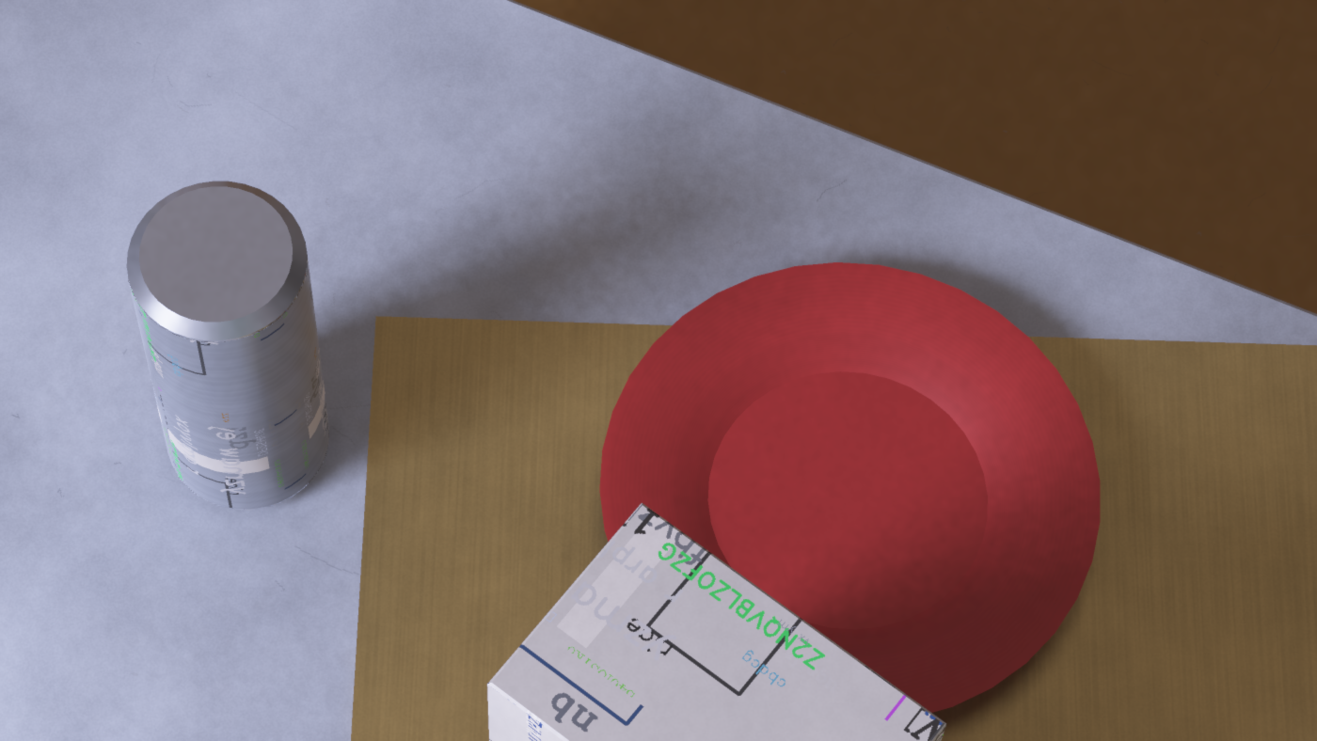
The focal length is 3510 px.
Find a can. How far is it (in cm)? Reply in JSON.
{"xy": [230, 342], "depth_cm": 102.6}
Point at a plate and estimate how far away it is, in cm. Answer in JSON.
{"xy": [869, 467], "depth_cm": 115.1}
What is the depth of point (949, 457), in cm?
115.3
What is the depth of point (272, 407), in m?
1.075
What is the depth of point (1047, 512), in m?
1.138
